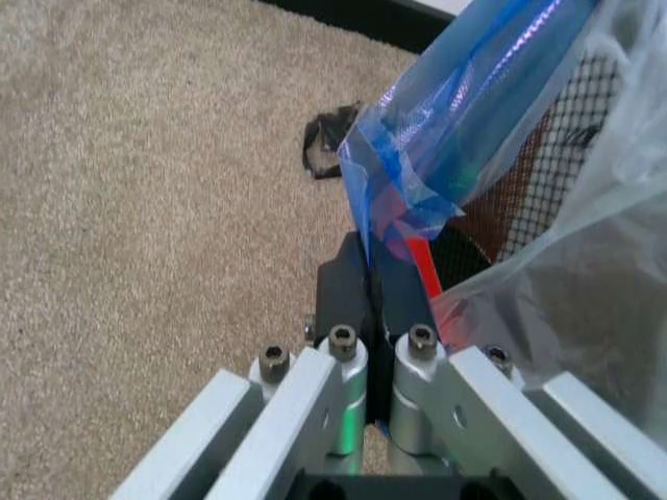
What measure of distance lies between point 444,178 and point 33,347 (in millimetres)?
303

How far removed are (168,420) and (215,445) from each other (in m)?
0.226

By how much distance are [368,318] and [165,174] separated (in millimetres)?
285

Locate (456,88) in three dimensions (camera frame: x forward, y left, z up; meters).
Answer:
(0.117, -0.044, 0.043)

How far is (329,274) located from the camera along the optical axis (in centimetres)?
11.5

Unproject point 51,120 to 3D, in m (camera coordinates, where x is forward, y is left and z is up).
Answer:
(0.307, 0.258, 0.090)

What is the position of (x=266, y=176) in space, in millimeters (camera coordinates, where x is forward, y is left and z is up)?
(347, 67, 58)

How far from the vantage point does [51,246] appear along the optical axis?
0.904 feet

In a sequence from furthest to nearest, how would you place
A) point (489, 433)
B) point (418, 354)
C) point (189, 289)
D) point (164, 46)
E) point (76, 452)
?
1. point (164, 46)
2. point (189, 289)
3. point (76, 452)
4. point (418, 354)
5. point (489, 433)

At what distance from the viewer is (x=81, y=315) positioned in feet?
0.871

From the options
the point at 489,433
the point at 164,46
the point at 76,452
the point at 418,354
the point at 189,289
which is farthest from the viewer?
the point at 164,46

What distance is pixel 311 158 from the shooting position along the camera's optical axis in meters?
0.367

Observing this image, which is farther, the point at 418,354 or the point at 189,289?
the point at 189,289

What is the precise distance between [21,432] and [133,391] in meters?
0.071

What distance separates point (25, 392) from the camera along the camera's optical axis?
0.791 ft

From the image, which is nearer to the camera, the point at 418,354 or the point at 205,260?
the point at 418,354

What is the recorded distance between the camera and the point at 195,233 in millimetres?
309

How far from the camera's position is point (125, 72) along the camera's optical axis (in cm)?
34.1

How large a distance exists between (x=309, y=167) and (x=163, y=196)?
0.476 ft

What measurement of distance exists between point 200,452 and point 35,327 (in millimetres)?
279

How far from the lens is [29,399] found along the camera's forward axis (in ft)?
0.789

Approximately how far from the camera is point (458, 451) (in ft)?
0.253

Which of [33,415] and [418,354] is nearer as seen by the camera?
[418,354]
